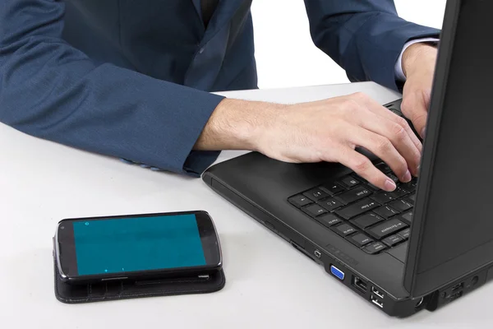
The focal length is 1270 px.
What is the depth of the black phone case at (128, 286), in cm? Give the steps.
Opposite edges: (54, 278), (223, 287)
Real size across the line of sight ~ 13.3 cm
Apparent size = sqrt((223 - 54)**2 + (287 - 278)**2) = 169 px
Distance from the camera = focal length * real size / apparent size = 1270 * 13.3 / 169 = 99.9 cm
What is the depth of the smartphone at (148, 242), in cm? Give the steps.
Opposite edges: (55, 252), (219, 241)
Real size across the line of sight ~ 13.2 cm
Apparent size = sqrt((219 - 55)**2 + (252 - 241)**2) = 164 px
Distance from the camera = focal length * real size / apparent size = 1270 * 13.2 / 164 = 102.2 cm
